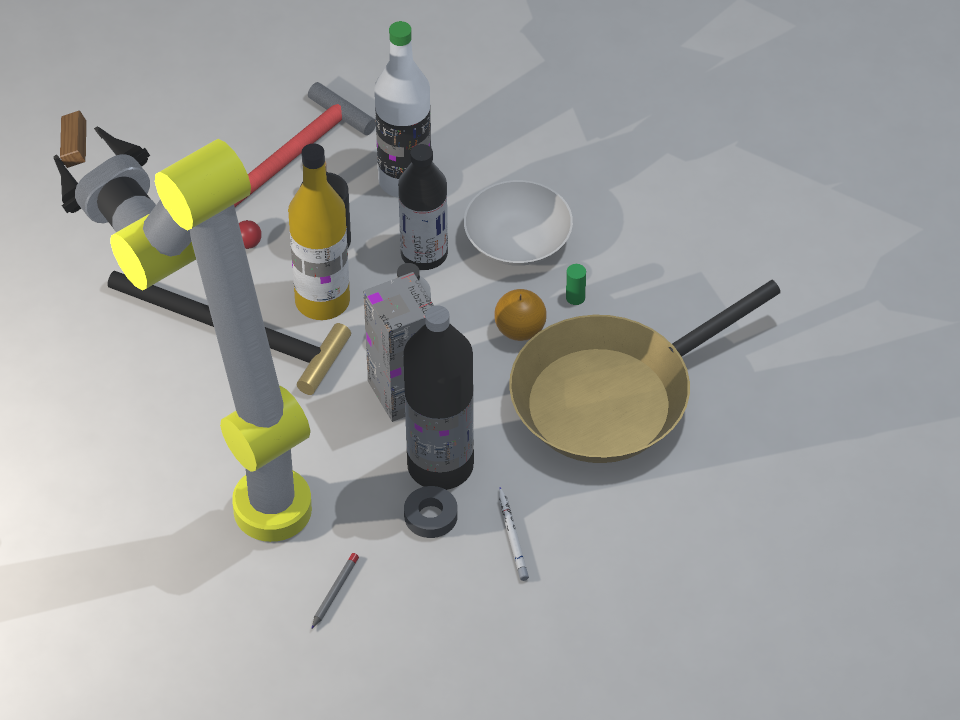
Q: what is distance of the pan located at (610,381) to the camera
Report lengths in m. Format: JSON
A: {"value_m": 4.38}
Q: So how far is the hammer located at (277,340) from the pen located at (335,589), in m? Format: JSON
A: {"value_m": 0.41}
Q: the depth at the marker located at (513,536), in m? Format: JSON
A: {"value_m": 4.21}
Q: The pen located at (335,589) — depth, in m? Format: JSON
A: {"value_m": 4.16}
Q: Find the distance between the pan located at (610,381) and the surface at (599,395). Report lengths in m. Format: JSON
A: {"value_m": 0.03}
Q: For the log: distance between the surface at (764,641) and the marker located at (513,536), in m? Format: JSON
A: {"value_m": 0.35}
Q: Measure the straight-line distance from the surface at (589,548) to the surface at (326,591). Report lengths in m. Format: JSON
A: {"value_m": 0.34}
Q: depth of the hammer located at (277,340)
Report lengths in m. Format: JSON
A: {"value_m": 4.40}
